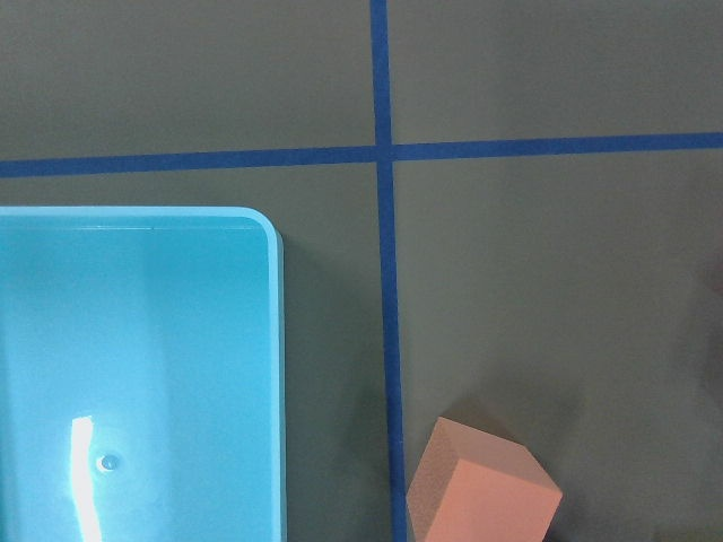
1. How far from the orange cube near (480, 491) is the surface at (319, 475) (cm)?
I'd say 11.3cm.
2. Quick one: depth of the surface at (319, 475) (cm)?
Estimated at 34.7cm.
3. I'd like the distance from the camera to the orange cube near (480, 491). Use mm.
284mm or so.
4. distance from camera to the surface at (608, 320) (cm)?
34.2cm, roughly.
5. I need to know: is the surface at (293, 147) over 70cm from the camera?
no
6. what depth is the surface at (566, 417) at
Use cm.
The camera is 34.8cm from the surface at (566, 417).
